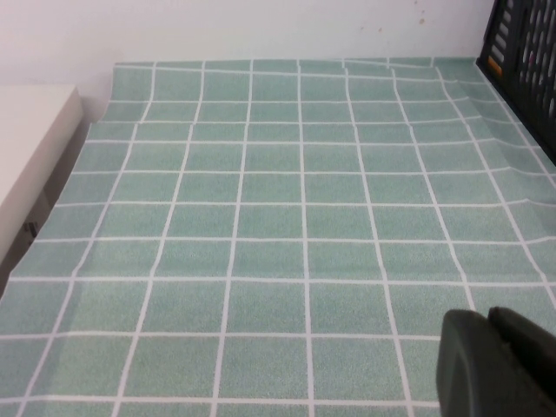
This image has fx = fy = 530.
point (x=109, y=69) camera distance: 50.7 centimetres
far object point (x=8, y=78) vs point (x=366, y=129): Point (x=8, y=78)
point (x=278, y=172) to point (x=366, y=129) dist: 9.4 centimetres
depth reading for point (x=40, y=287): 30.7 centimetres
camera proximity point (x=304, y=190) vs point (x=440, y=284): Point (x=440, y=284)
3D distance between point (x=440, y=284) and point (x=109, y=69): 36.9 centimetres
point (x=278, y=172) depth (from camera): 39.5 centimetres
